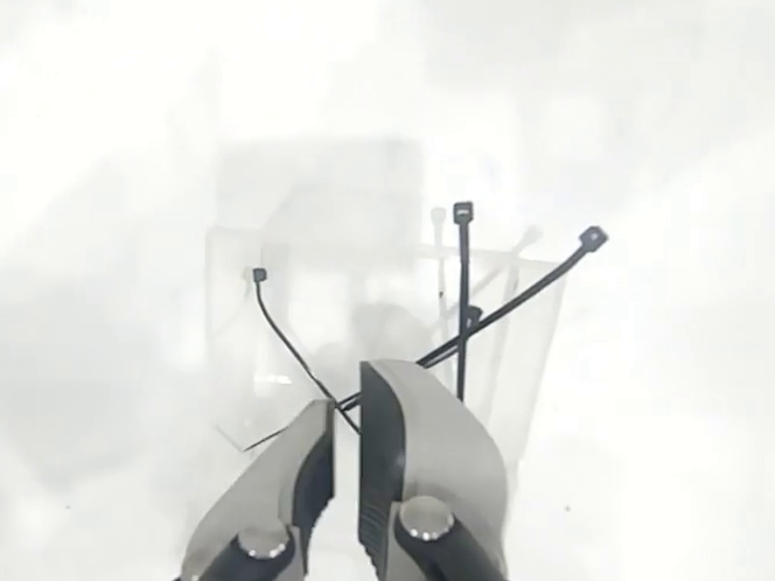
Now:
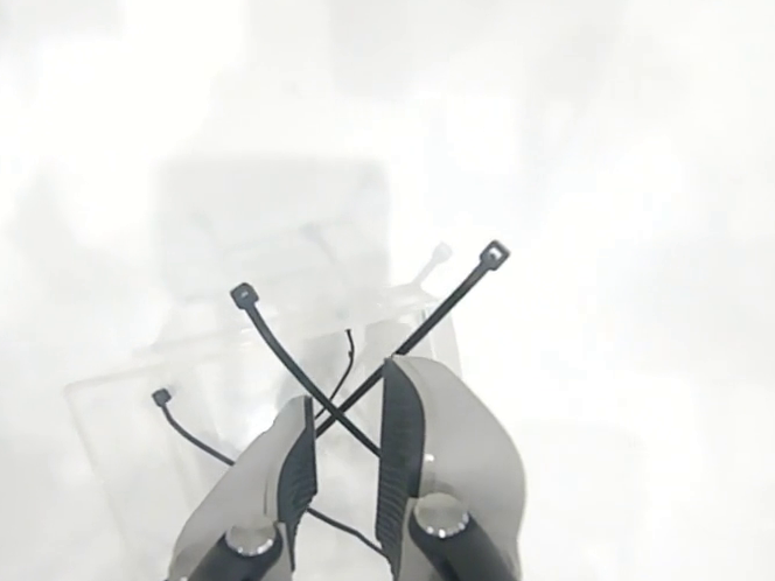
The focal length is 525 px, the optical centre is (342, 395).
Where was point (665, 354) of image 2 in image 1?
[756, 331]
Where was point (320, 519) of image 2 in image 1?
hidden
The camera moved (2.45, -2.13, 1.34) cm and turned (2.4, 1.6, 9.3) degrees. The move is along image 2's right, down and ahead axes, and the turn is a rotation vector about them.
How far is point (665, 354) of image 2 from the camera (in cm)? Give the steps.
In image 1: (756, 331)
Lens distortion: small
Corrected for the turn = (756, 331) rotated by (-2.4, -1.6, -9.3) degrees = (717, 291)
Disparity in y = 291 − 354 = -63 px
Pixels from centre = 291 − 395 = -104 px
Depth = (focal length × move down − pixels from centre × move ahead) / disparity = (525 × (-2.13) − (-104) × 1.34) / (-63) = (-1118.25 − (-139.36)) / (-63) = -978.89 / (-63) = 15.5 cm
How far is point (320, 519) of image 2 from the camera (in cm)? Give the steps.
In image 1: hidden, so can't triangulate
Depth ≈ 17.2 cm
